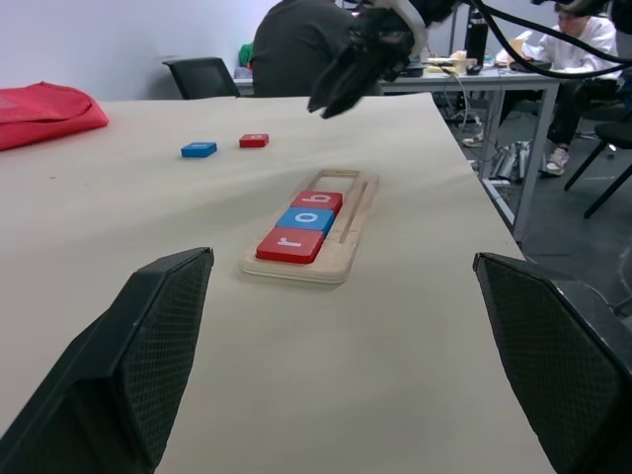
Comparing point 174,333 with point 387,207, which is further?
point 387,207

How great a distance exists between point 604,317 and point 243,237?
0.204 m

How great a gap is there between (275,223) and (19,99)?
516 mm

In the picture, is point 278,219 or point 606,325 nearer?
point 606,325

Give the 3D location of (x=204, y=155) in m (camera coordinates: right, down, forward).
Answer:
(-0.118, -0.090, 0.418)

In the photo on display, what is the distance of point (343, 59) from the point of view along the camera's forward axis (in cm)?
32.3

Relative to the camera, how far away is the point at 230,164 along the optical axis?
389 millimetres

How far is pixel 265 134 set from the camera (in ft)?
1.519

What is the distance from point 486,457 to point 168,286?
0.302 feet

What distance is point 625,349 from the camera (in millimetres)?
58

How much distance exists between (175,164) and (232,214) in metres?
0.161

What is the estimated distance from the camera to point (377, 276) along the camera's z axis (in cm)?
20.1

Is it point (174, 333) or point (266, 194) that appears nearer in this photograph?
point (174, 333)

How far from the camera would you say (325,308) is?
0.179 m

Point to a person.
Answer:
(295, 44)

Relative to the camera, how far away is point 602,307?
2.57 inches

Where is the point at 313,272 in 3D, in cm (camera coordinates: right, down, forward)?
(-0.1, 1.7, 19.5)

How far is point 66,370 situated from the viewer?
2.22 inches
